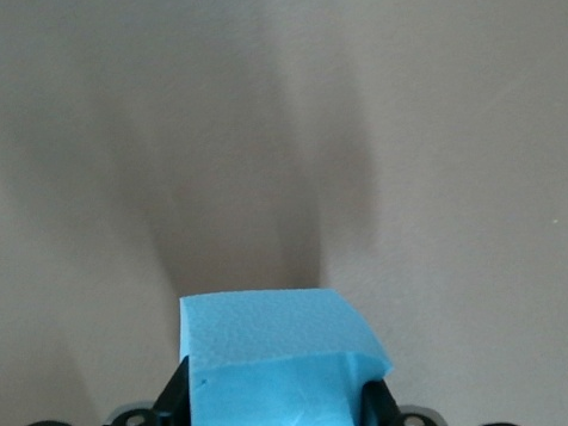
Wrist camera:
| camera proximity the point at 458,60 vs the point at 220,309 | point at 220,309 |
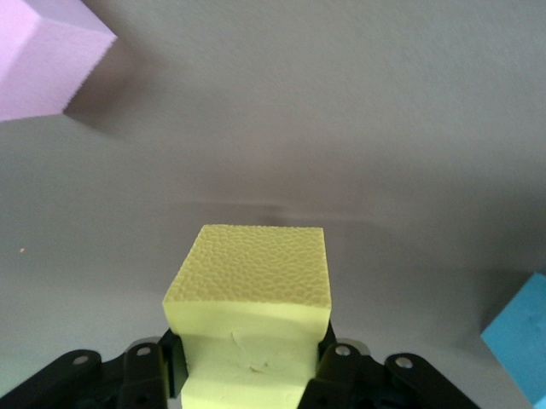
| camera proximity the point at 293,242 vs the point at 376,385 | point at 376,385 |
